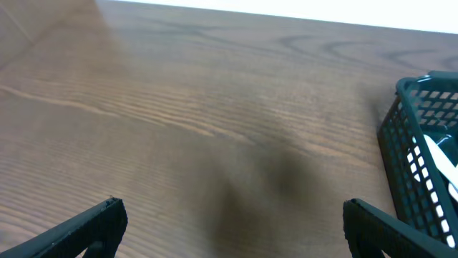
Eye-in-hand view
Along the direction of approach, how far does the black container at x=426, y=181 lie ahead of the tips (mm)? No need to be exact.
About 103mm.
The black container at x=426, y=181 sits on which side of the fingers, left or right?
Looks like right.
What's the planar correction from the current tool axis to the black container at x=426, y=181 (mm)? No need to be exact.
The gripper should go 186mm to the right and 68mm down.
